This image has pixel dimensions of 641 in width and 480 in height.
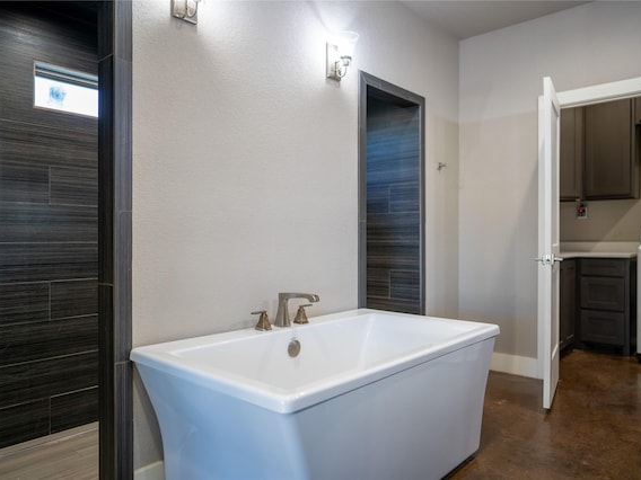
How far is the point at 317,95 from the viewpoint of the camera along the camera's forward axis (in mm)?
2635

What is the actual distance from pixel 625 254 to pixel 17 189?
477cm

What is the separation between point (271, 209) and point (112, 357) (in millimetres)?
1008

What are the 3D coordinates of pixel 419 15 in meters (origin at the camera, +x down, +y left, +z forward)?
(-1.69, -0.74, 3.46)

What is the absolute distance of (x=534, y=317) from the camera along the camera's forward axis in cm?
357

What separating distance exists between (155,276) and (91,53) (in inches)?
65.1

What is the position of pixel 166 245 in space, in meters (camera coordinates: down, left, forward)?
(0.02, 0.64, 1.91)

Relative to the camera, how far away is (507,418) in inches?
107

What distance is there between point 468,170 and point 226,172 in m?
2.49

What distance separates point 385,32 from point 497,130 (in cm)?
128

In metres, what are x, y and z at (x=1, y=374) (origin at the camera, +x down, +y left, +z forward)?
(0.69, 1.63, 2.36)

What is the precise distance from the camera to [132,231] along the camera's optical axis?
1.79m

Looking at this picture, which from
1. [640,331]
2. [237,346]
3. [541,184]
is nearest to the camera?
[237,346]

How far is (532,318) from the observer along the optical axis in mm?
3586

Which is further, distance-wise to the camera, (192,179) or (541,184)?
(541,184)

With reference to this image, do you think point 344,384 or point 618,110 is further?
point 618,110

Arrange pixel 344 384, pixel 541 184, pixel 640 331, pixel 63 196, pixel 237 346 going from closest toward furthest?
1. pixel 344 384
2. pixel 237 346
3. pixel 63 196
4. pixel 541 184
5. pixel 640 331

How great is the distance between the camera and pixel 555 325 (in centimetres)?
314

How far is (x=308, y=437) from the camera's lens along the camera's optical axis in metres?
1.26

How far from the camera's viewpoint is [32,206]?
8.09 feet

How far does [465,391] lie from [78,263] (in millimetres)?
2188

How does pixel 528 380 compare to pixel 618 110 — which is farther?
pixel 618 110

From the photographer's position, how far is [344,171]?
2.82 m
